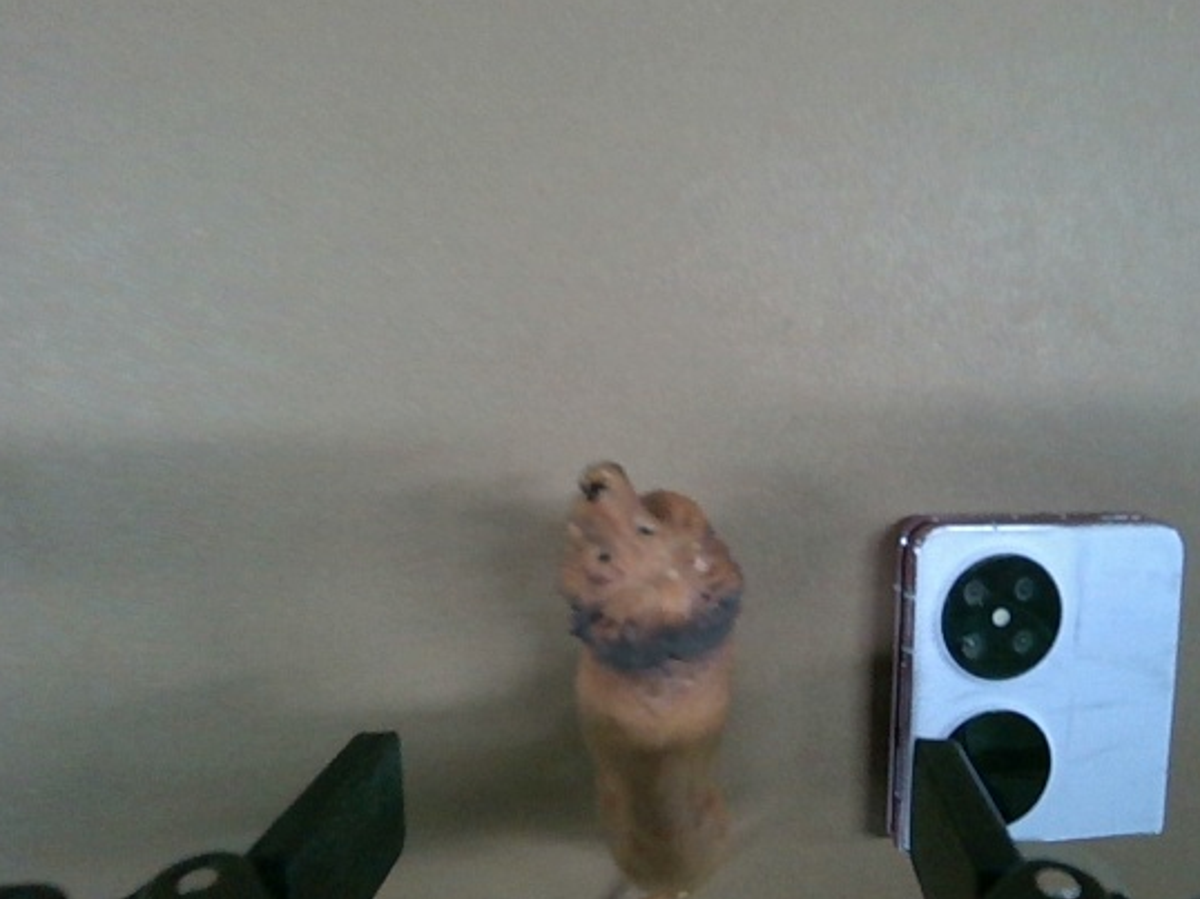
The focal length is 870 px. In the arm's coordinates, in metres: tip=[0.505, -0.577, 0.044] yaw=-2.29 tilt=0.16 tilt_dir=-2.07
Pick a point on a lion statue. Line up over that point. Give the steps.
Lion statue: at (650, 701)
Spot straight below the gripper: (658, 787)
Error right in the image: about -0.002 m
Error up in the image: about 0.020 m
Image right, in the arm's axes = (cos(yaw), sin(yaw)) = (cos(-2.29), sin(-2.29)) = (-0.659, -0.752)
Image up, in the arm's axes = (-sin(yaw), cos(yaw)) = (0.752, -0.659)
Move = error right * image right + error up * image up = -0.002 * (-0.659, -0.752) + 0.020 * (0.752, -0.659) = (0.016, -0.012) m
Target = tip + move = (0.505, -0.577) + (0.016, -0.012) = (0.521, -0.589) m
Length of the move = sqrt(0.016^2 + (-0.012)^2) = 0.02000 m
Lined up before the move (within 0.02 m)? 0.02000 >= 0.02, so no
